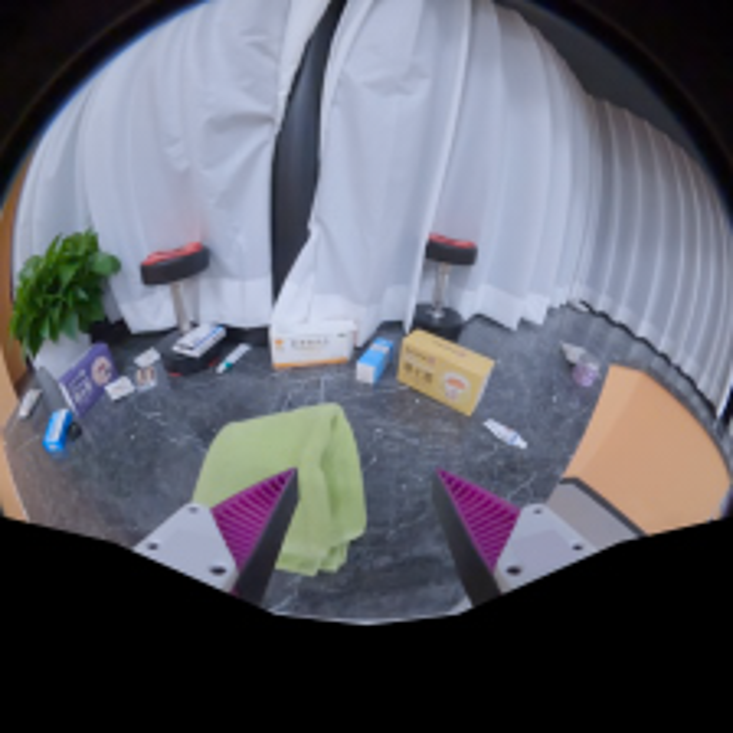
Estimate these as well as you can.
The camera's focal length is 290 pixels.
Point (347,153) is 437 millimetres above the work surface.
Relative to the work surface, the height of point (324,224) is 285 millimetres.
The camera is 350 millimetres above the work surface.
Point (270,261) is 210 millimetres above the work surface.
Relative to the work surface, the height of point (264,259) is 217 millimetres.
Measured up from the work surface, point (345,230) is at 276 millimetres.
